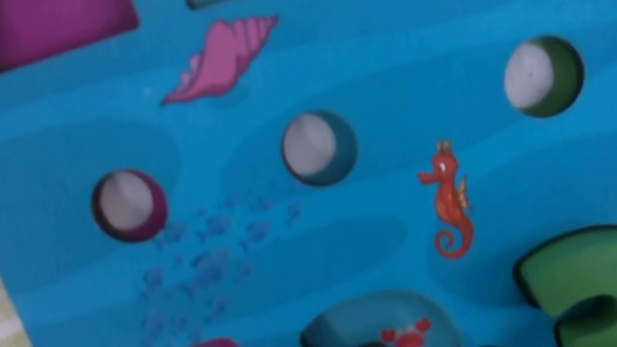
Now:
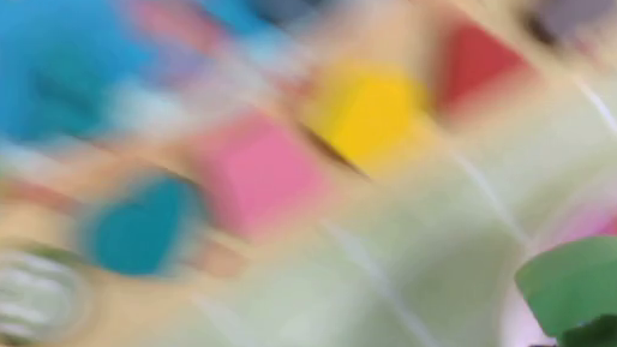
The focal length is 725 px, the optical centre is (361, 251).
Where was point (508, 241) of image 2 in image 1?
out of view
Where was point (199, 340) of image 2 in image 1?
out of view
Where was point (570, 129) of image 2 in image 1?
out of view
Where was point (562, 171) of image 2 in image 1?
out of view
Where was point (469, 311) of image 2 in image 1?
out of view
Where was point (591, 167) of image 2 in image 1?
out of view
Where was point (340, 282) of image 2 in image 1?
out of view
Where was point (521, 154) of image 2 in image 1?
out of view
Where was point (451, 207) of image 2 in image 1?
out of view
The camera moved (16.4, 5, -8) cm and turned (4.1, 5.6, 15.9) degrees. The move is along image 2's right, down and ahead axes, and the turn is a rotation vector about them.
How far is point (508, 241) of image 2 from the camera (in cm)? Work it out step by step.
In image 1: out of view, so can't triangulate
Estimated depth ≈ 23.6 cm
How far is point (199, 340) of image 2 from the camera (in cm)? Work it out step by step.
In image 1: out of view, so can't triangulate
Estimated depth ≈ 22.7 cm
